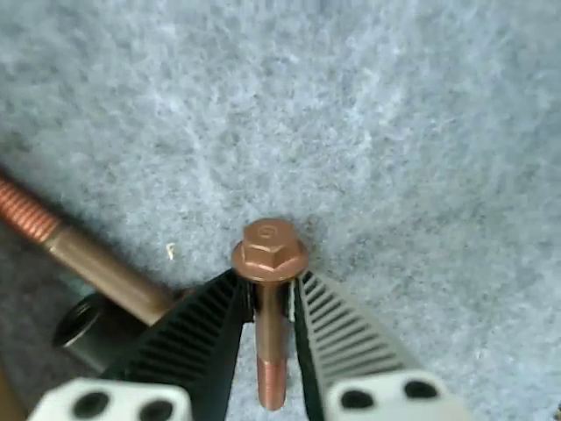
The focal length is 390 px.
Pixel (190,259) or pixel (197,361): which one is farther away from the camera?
pixel (190,259)

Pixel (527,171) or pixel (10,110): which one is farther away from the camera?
pixel (527,171)

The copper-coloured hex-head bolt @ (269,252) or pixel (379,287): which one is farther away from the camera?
pixel (379,287)

